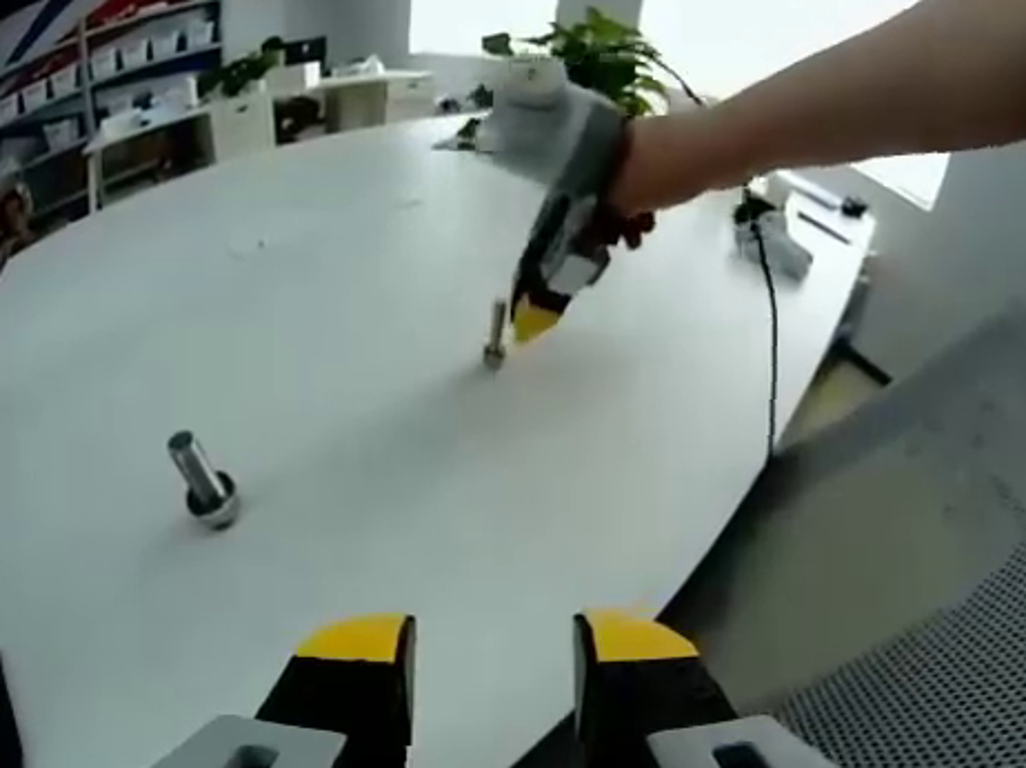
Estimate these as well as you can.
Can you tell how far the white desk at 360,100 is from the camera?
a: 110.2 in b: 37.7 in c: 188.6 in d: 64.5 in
a
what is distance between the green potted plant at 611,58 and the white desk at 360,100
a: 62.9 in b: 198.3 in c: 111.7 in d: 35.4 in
c
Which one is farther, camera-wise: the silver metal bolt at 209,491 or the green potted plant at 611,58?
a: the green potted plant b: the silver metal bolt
a
